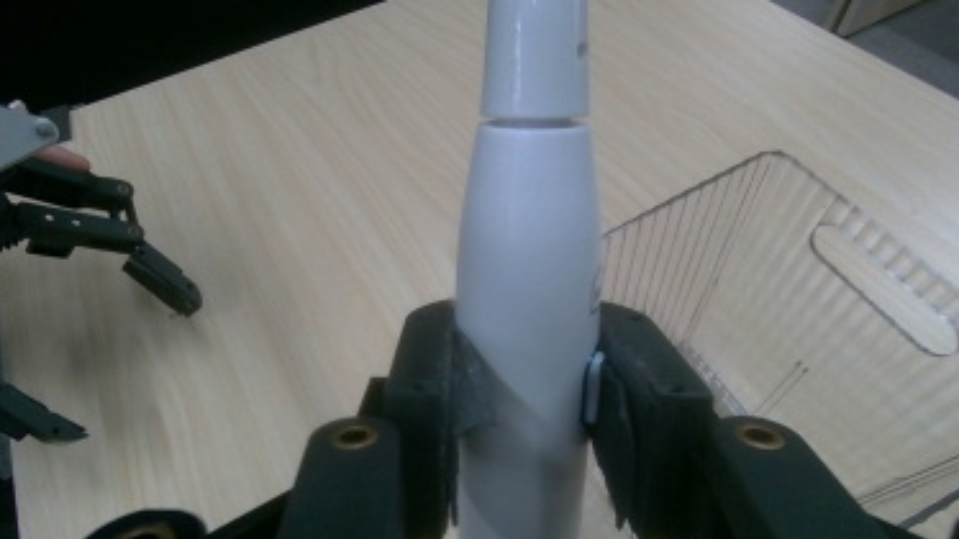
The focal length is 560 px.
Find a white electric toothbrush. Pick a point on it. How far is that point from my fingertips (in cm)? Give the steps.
Where the fingertips would meet: pixel (514, 340), depth ≈ 11.2 cm
White electric toothbrush: pixel (529, 224), depth ≈ 8.1 cm
Forward = object depth - fingertip depth = 8.1 - 11.2 = -3.1 cm
Right of the fingertips ≈ 0.0 cm
Down from the fingertips ≈ -1.9 cm
Total distance = sqrt(forward^2 + right^2 + down^2) = sqrt((-3.1)^2 + 0.0^2 + (-1.9)^2) = 3.6 cm
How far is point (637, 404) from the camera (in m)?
0.08
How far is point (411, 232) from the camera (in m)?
0.33
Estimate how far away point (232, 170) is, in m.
0.38
